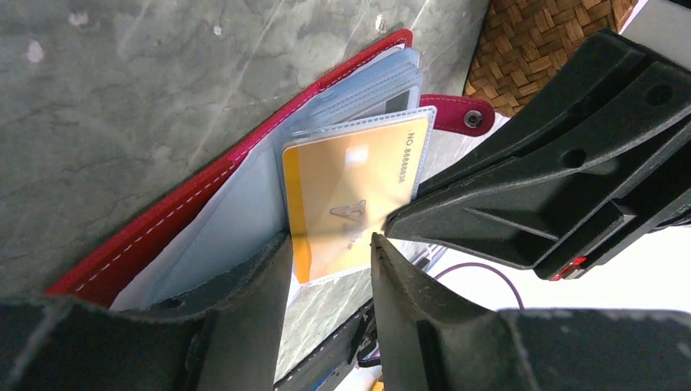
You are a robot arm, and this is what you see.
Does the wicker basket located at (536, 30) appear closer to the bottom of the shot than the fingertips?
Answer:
No.
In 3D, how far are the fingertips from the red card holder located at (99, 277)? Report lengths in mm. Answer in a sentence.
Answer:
The distance from the fingertips to the red card holder located at (99, 277) is 84 mm.
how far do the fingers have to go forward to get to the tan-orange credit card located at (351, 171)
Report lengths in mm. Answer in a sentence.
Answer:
The along-axis distance from the fingertips to the tan-orange credit card located at (351, 171) works out to 11 mm.
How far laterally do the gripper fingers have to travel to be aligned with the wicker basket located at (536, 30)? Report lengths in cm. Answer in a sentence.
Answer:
The TCP must translate sideways to align with the wicker basket located at (536, 30), by 12.8 cm right.
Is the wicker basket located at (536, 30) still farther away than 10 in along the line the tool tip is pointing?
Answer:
no
